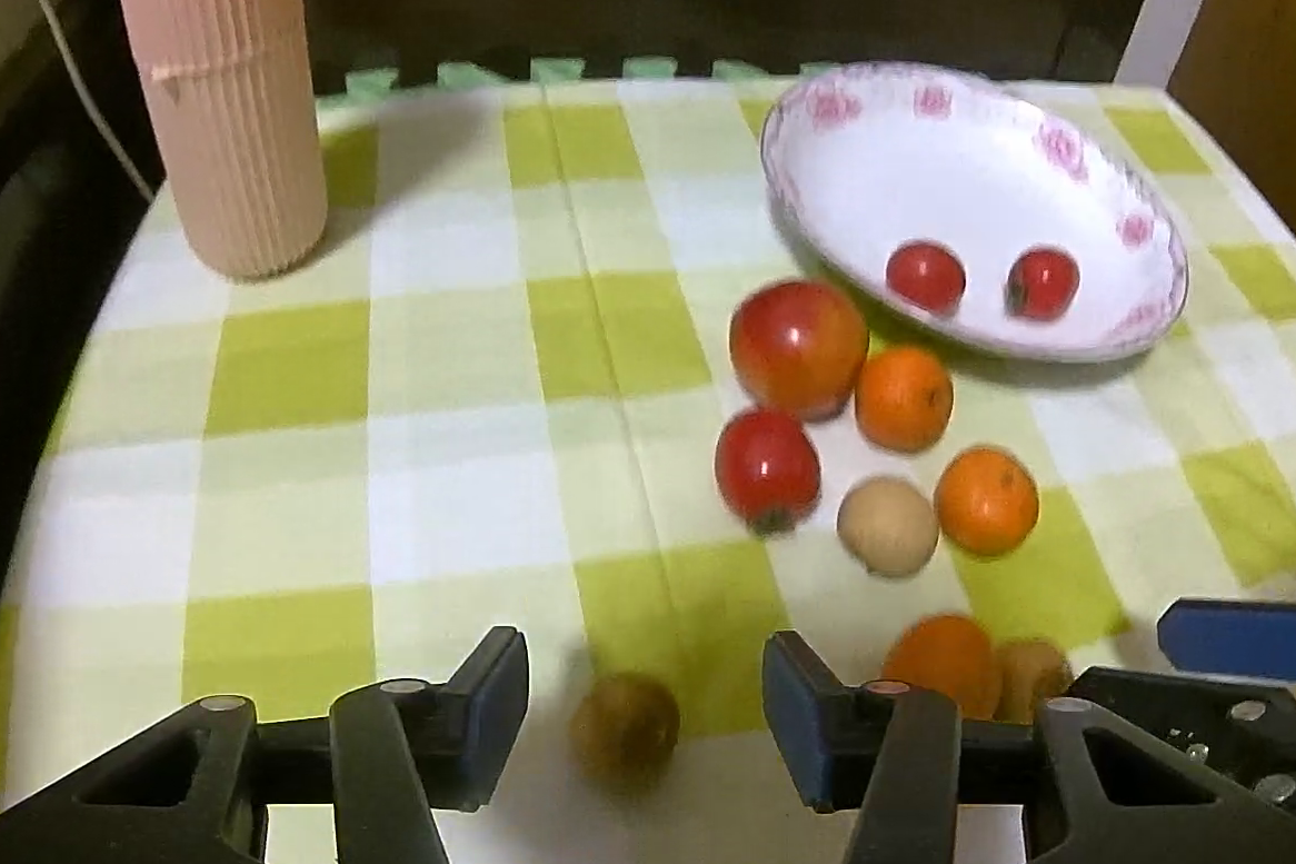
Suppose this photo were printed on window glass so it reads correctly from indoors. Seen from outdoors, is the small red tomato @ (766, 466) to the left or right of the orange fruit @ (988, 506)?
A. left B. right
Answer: B
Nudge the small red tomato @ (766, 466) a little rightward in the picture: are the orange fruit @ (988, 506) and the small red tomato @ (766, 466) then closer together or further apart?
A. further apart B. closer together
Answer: B
